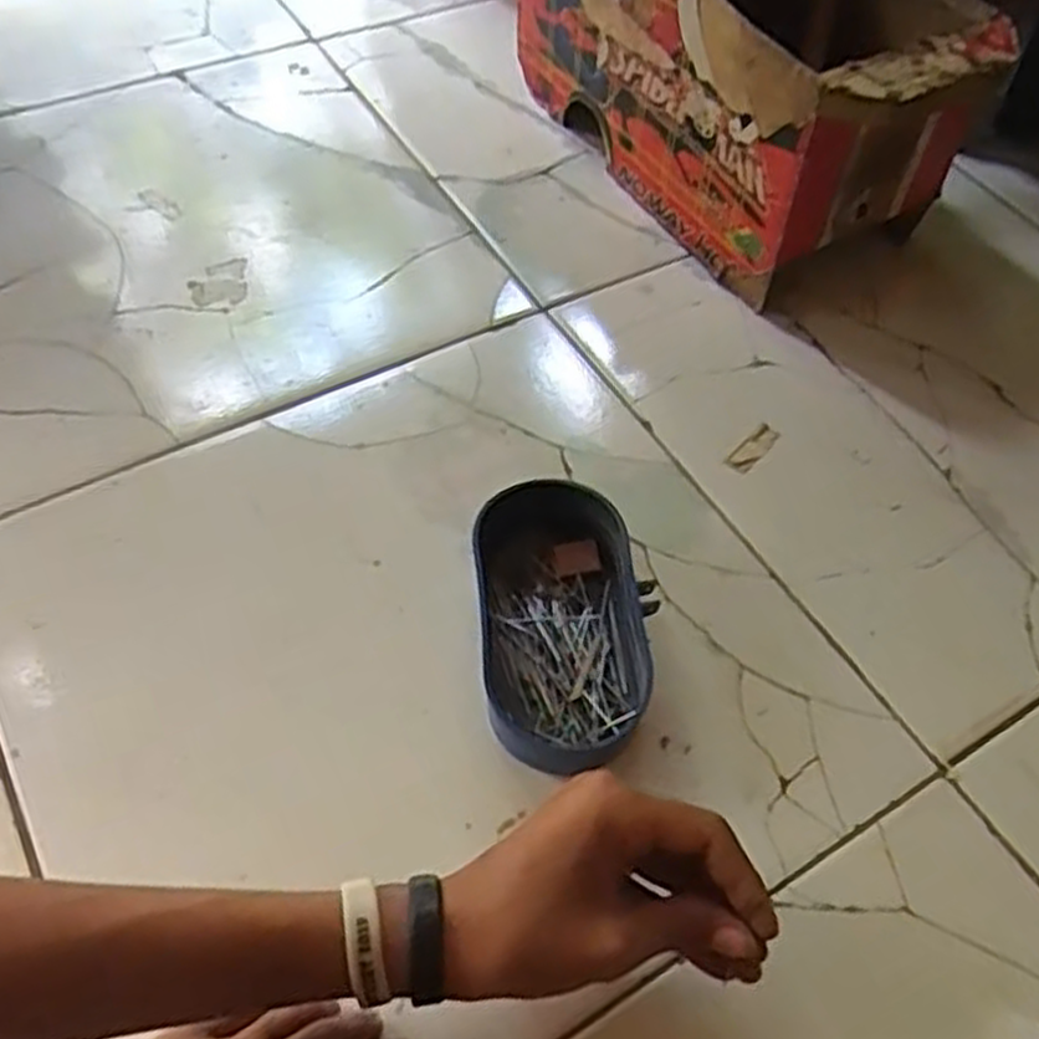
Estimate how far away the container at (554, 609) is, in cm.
50.9
